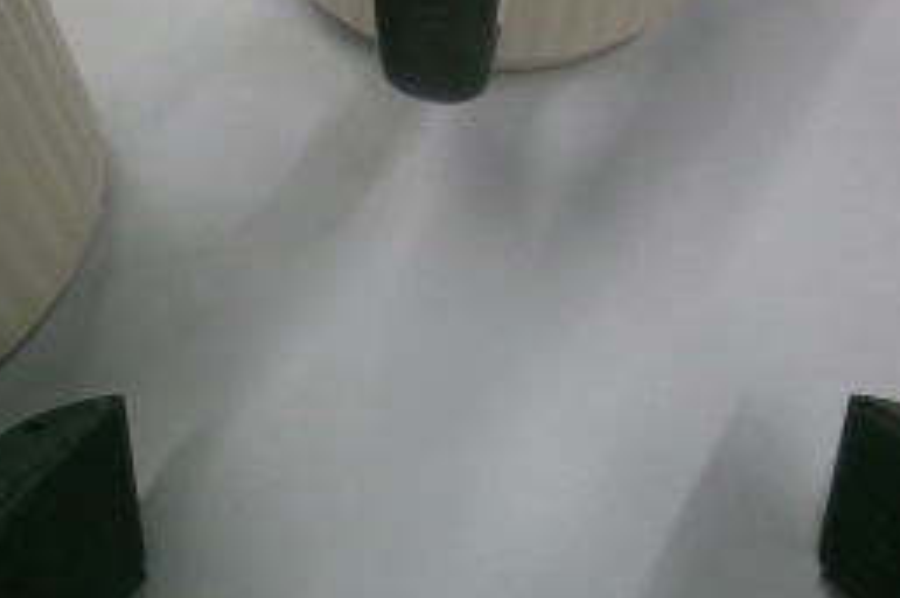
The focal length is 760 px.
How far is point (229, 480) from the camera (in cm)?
10.4
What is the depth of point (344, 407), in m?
0.109
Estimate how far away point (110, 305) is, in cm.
11.6
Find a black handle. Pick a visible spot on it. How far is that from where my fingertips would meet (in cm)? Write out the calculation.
Where the fingertips would meet: at (471, 432), depth ~ 11.4 cm
Black handle: at (418, 61), depth ~ 8.9 cm
Forward = object depth - fingertip depth = 8.9 - 11.4 = -2.5 cm
Right of the fingertips ~ -0.8 cm
Down from the fingertips ~ -4.5 cm
Straight-line distance = sqrt(forward**2 + right**2 + down**2) = sqrt((-2.5)**2 + (-0.8)**2 + (-4.5)**2) = 5.2 cm
